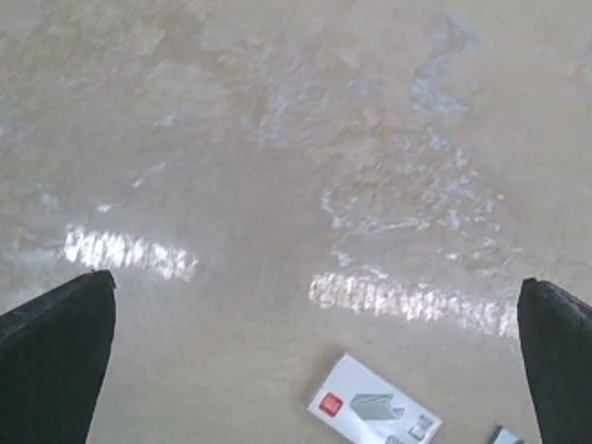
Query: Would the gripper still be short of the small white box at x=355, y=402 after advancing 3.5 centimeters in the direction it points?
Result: yes
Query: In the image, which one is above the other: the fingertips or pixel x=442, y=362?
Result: the fingertips
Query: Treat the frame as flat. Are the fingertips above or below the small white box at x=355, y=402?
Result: above
